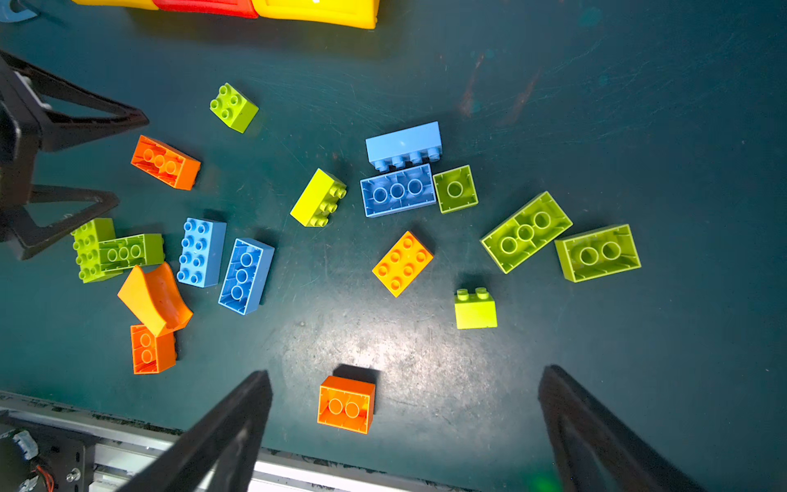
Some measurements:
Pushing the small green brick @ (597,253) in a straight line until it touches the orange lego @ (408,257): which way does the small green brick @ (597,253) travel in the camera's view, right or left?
left
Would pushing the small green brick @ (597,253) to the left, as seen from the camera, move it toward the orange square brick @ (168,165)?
yes
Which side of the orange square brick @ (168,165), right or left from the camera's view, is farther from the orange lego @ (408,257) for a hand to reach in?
left
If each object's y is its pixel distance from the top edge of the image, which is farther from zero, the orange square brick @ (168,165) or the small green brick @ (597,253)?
the small green brick
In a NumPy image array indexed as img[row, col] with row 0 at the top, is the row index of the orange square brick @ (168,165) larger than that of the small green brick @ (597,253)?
no
